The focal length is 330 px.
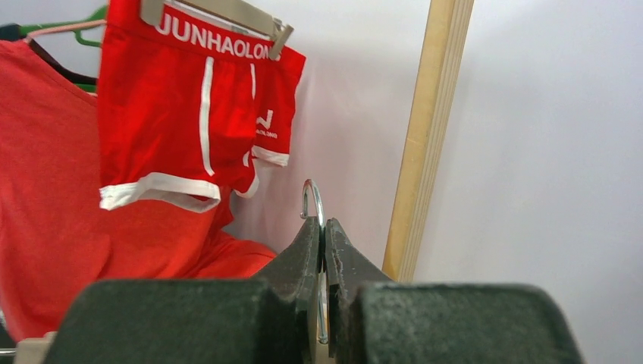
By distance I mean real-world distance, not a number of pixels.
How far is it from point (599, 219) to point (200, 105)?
51.5 centimetres

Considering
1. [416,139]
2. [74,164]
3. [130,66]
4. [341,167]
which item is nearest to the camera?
[416,139]

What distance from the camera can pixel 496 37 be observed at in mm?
427

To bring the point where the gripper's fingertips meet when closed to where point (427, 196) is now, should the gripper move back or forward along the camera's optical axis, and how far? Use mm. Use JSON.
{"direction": "forward", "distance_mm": 140}

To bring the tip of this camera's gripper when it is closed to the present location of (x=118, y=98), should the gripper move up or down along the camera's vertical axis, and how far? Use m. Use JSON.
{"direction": "up", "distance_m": 0.090}

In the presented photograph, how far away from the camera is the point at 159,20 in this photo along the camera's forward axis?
29.2cm

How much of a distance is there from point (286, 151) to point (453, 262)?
326mm

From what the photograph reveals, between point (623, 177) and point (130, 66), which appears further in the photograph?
point (623, 177)

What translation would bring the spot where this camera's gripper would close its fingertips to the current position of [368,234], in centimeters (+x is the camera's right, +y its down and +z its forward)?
(7.9, 7.0, 44.4)

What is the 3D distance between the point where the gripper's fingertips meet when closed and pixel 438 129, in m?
0.160

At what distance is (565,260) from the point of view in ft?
1.480

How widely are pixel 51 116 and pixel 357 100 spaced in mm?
422

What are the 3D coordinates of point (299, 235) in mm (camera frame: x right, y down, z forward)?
(-9, 18, 118)

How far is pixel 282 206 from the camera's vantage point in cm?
67.7

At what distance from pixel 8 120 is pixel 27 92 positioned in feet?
0.125

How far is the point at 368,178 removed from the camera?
1.859ft

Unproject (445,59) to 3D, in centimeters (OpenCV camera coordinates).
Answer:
(8.7, -9.1, 23.5)

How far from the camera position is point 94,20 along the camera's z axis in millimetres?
448

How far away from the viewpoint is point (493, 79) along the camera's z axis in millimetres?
440

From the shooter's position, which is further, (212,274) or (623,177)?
(212,274)

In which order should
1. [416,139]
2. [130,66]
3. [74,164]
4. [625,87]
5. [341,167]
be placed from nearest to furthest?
[416,139], [130,66], [625,87], [74,164], [341,167]

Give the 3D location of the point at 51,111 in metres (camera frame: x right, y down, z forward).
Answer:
(-0.341, -0.093, 0.406)

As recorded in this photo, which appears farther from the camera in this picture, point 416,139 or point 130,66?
point 130,66

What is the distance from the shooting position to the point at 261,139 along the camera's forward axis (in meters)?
0.530

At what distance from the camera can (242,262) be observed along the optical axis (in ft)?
1.994

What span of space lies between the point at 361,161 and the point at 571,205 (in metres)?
0.304

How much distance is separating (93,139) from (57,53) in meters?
0.138
